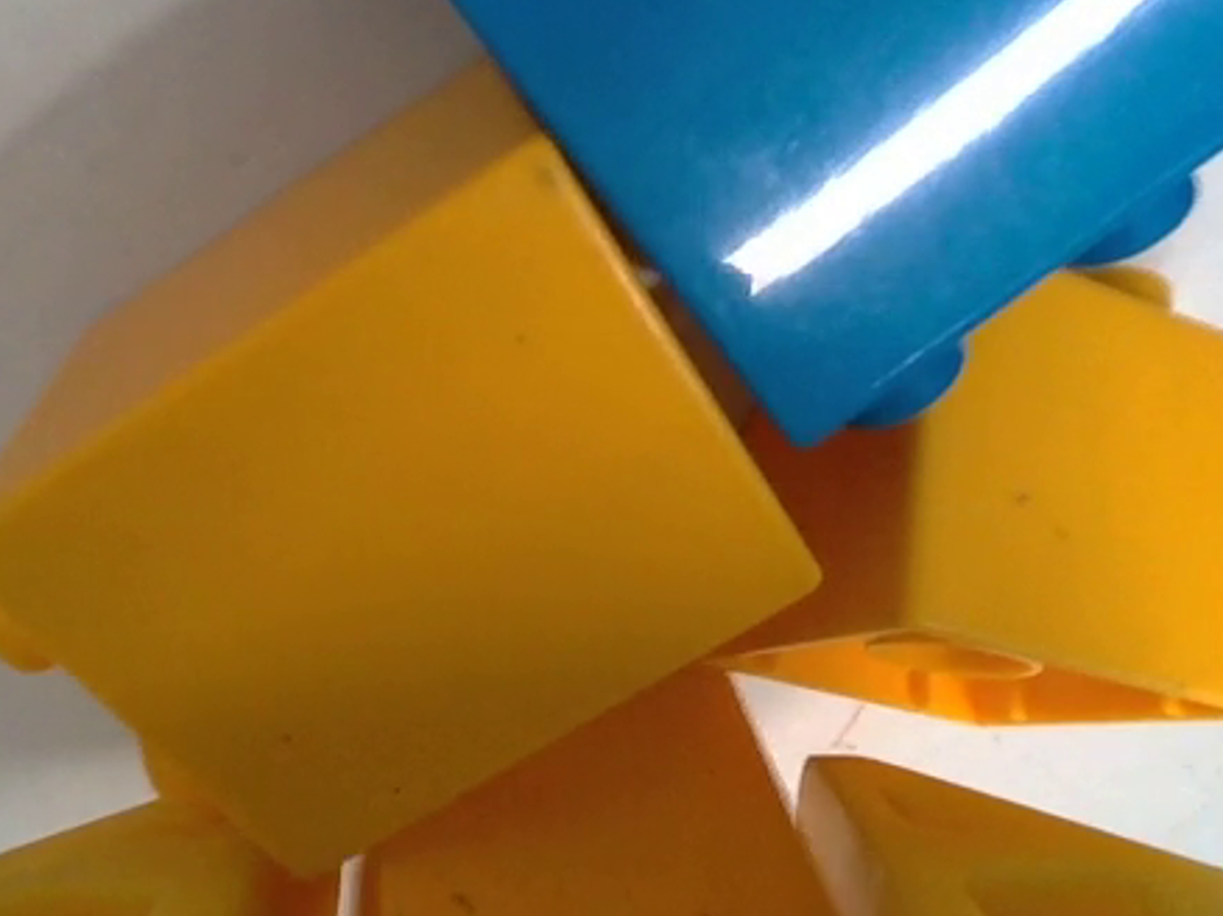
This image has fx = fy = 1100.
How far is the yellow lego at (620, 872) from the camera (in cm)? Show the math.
True size ≈ 3.0 cm
Edge pixels: (364, 872), (816, 872)
Size in the image = 816 - 364 = 452 px
Depth = focal length × true size / size in the image = 1100 × 3.0 / 452 = 7.3 cm
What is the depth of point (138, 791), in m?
0.103
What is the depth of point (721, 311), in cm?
5.7
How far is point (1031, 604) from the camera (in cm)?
7.1
